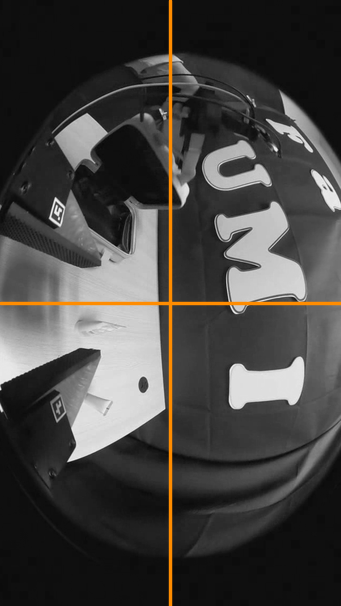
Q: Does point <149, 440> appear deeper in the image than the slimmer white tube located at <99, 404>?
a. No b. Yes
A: b. Yes
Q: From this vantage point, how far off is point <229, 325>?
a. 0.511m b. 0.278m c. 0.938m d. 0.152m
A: a. 0.511m
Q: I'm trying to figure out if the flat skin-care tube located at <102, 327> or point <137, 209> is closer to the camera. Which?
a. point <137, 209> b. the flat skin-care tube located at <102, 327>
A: b. the flat skin-care tube located at <102, 327>
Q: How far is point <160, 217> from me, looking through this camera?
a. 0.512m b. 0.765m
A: b. 0.765m
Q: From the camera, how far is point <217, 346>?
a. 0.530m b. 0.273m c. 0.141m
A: a. 0.530m
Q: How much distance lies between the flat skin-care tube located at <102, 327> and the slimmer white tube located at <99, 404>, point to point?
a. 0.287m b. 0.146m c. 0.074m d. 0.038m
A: b. 0.146m
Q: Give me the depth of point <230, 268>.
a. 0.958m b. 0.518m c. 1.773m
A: b. 0.518m
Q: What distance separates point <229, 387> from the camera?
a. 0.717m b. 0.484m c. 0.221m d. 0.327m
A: b. 0.484m
